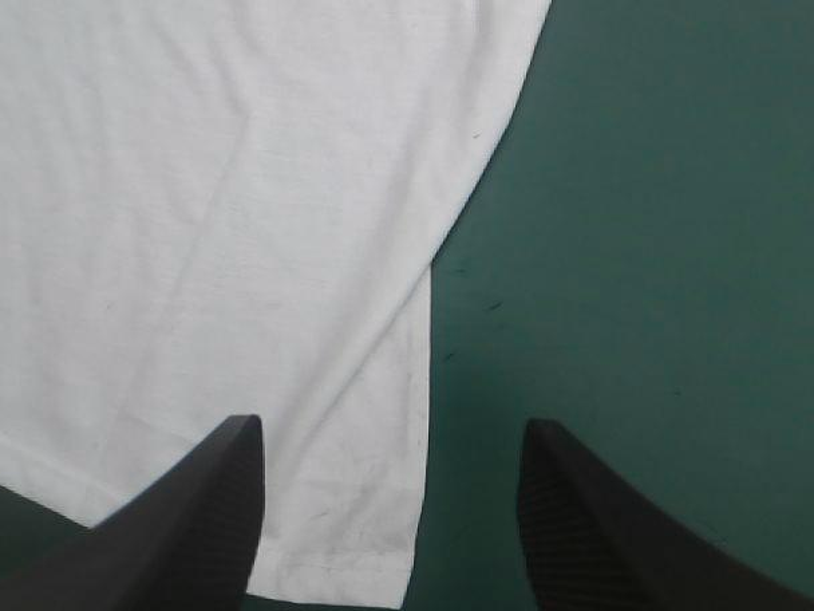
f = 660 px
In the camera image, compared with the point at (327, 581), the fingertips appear higher.
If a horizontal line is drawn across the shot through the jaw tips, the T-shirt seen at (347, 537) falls below it.
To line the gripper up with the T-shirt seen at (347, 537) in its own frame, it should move 18 mm left and 138 mm down.
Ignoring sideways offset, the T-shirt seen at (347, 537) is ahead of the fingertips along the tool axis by 139 mm.
